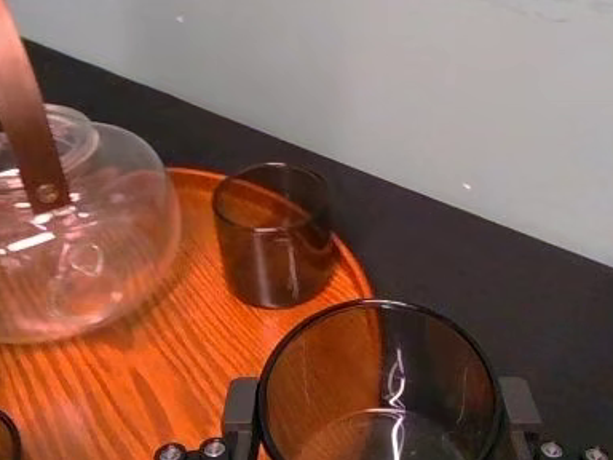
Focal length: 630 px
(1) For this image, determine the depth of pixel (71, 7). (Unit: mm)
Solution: 667 mm
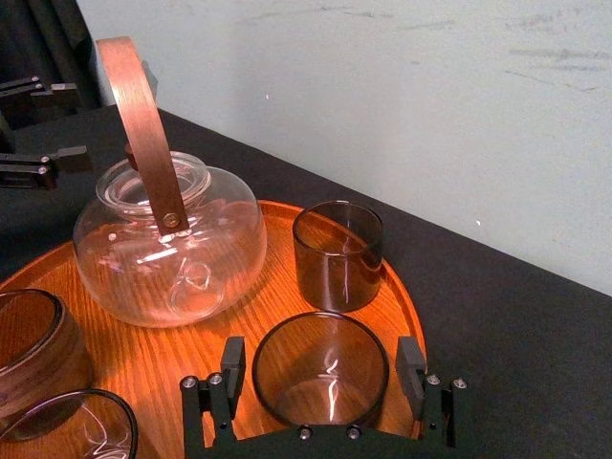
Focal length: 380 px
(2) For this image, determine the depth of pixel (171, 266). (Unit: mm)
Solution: 240 mm
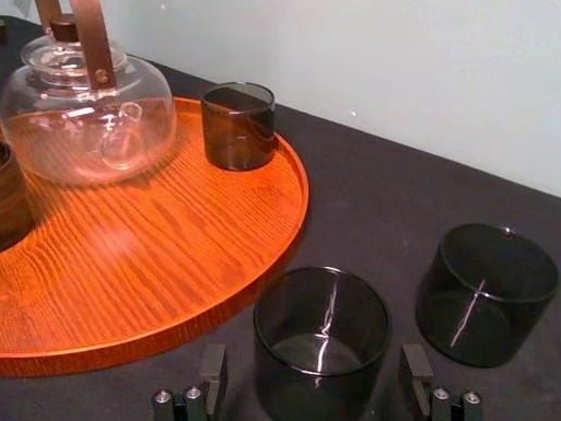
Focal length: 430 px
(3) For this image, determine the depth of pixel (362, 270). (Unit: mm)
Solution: 305 mm
